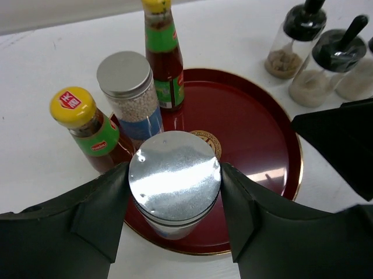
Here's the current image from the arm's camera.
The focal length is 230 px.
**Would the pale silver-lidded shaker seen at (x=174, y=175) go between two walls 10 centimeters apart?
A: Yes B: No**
A: Yes

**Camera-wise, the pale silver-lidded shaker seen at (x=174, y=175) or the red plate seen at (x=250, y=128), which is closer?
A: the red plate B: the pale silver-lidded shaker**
B: the pale silver-lidded shaker

